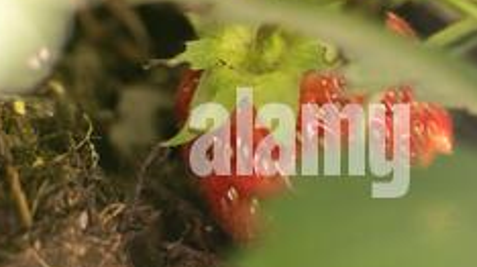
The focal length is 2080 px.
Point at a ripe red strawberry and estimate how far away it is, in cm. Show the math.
Pixel: (321, 92)
Edge pixels: (198, 180), (441, 107)
Size in the image = √((441 − 198)² + (180 − 107)²) = 254 px
True size ≈ 3.4 cm
Depth = focal length × true size ÷ size in the image = 2080 × 3.4 ÷ 254 = 27.8 cm
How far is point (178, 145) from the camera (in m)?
0.287
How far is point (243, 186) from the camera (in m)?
0.280
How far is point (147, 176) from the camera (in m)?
0.284
